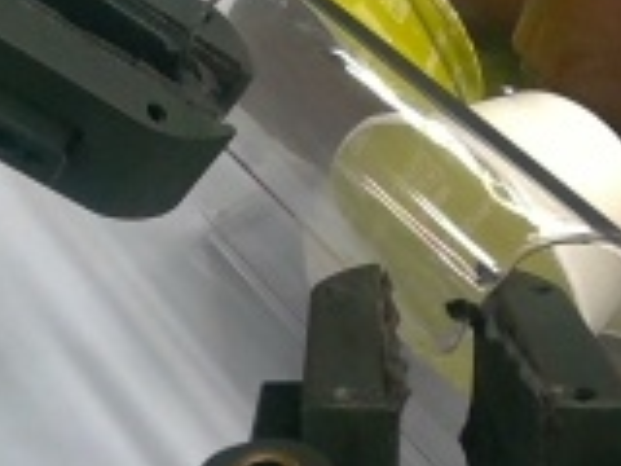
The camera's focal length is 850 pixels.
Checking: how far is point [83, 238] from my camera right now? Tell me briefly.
Around 22.7cm.

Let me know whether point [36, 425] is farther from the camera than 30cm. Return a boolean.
false

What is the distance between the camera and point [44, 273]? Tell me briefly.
Looks like 22.0cm.

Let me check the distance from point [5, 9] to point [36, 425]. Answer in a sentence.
It's about 11.0cm.

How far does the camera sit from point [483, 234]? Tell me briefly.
Around 10.0cm.

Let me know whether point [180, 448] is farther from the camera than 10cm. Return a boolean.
true

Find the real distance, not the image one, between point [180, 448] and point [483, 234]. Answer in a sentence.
The distance is about 11.2cm.

